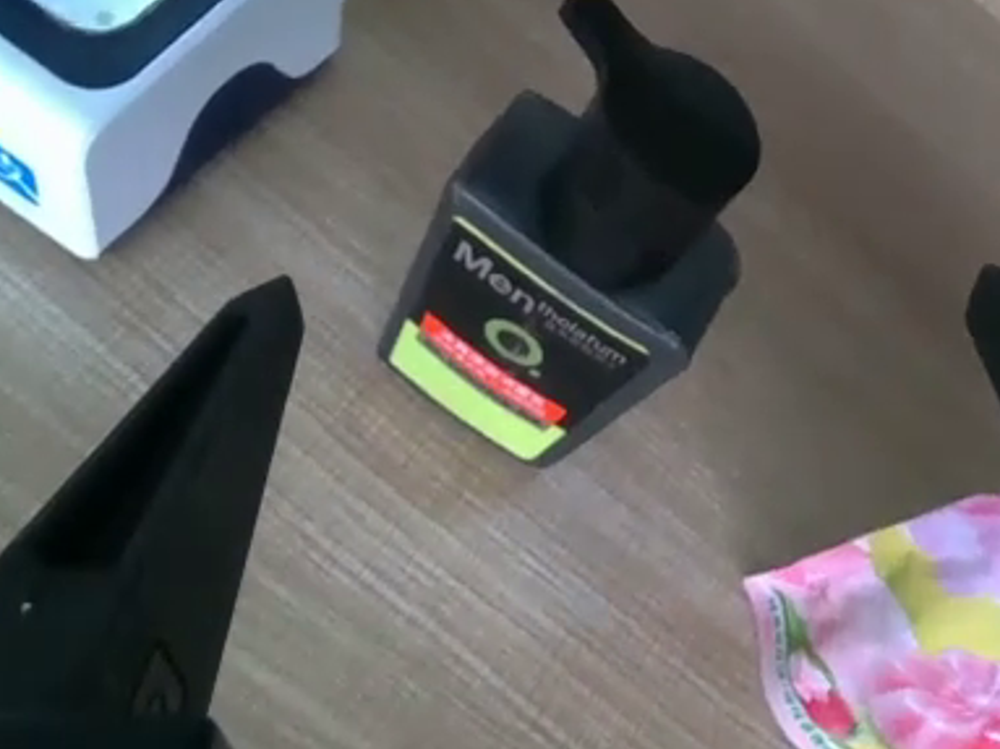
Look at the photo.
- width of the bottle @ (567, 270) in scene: 6.1 cm.
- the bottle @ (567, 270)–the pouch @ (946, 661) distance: 11.8 cm.
